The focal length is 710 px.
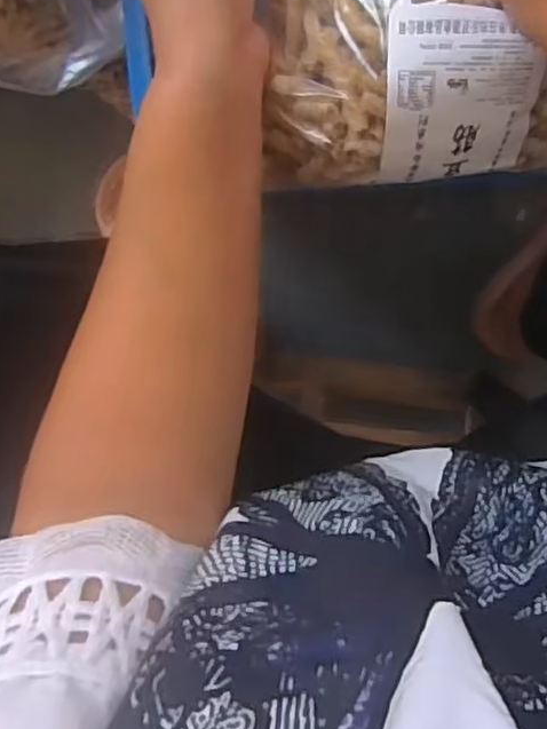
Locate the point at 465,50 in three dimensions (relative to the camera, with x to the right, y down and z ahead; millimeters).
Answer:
(86, -141, 292)

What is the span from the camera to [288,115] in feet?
1.110

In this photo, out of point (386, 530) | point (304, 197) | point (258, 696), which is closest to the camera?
point (258, 696)

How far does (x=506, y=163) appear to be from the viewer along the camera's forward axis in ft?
1.135

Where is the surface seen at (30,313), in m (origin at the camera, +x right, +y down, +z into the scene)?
(-0.132, -0.032, 0.409)

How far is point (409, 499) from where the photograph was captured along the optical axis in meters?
0.322

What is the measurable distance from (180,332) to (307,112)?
0.121 metres

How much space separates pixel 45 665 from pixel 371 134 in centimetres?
24.5

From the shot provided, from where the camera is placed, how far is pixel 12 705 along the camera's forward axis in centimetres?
25.1

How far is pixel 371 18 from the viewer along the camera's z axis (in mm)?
300

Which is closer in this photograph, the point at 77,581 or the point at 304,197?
the point at 77,581

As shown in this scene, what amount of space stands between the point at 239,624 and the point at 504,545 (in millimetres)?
129

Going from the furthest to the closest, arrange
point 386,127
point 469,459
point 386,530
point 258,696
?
point 469,459 > point 386,127 > point 386,530 > point 258,696

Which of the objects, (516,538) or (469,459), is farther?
(469,459)

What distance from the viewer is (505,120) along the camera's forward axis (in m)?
0.316

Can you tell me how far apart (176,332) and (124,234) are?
0.050m

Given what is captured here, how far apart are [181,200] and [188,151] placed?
2.2cm

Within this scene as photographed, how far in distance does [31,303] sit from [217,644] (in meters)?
0.226

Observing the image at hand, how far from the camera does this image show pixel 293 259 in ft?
2.408

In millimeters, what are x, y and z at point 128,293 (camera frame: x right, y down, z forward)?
(-62, -33, 316)

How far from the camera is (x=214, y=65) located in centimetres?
29.7

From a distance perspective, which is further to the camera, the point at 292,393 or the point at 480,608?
the point at 292,393

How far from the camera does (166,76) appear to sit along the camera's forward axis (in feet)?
0.993
